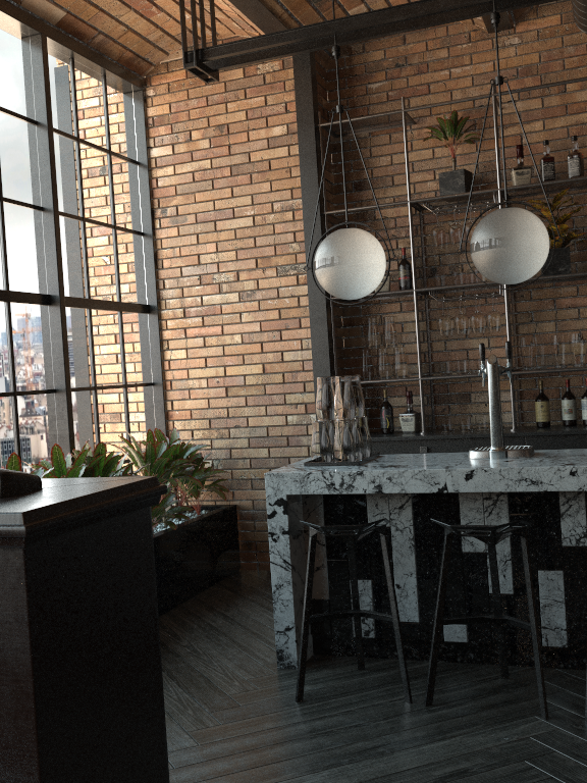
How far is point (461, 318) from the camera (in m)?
5.736
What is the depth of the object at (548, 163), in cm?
563.6
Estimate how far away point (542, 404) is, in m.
5.667
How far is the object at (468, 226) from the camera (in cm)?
573.5
